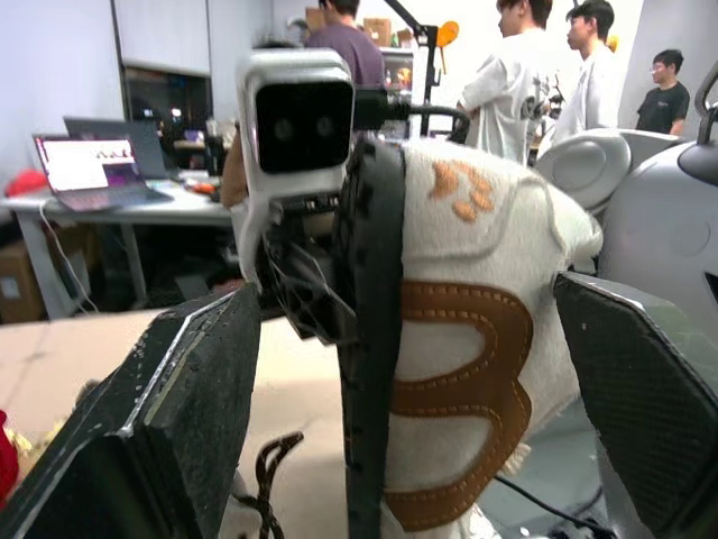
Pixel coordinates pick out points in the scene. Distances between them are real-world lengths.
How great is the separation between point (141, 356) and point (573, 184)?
11.47 inches

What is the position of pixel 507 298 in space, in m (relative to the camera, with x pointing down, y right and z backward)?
(0.008, 0.033, -0.098)

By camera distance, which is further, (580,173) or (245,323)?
(580,173)

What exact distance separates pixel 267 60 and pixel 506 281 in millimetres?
126

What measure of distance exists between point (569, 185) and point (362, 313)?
245 millimetres

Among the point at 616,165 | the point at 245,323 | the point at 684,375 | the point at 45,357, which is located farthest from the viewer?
the point at 45,357

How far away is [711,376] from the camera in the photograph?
6.0 centimetres

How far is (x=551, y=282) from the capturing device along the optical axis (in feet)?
0.343

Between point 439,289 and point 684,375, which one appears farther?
point 439,289

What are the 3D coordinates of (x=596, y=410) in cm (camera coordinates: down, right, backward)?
(2.8, 4.5, -8.3)

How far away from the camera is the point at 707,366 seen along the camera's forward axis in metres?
0.062

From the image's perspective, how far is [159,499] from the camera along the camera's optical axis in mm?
59

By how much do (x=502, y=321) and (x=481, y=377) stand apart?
1.4 cm

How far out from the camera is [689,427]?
0.198ft

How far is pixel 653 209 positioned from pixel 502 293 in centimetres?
19.5

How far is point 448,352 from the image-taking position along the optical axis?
9.8 centimetres

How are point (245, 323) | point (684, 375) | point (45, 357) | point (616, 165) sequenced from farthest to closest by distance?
point (45, 357)
point (616, 165)
point (245, 323)
point (684, 375)

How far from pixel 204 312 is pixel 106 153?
1.512 metres

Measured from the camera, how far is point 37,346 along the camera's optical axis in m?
0.512

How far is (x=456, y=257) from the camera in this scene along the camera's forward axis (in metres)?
0.095

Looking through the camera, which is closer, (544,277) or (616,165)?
(544,277)

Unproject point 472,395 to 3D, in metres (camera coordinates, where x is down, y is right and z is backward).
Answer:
(0.031, 0.026, -0.102)

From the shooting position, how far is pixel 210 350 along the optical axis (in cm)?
7.0
